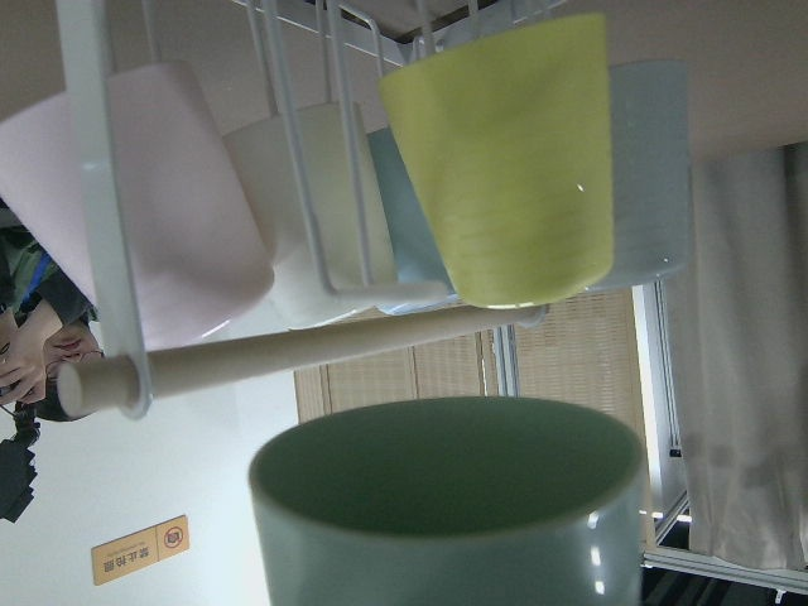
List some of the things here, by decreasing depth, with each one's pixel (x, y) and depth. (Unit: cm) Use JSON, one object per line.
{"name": "light blue cup", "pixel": [417, 256], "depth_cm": 26.5}
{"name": "light blue cup", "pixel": [649, 100], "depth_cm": 21.8}
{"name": "yellow-green cup", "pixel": [503, 140], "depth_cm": 17.1}
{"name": "white wire cup rack", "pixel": [130, 376], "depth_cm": 13.9}

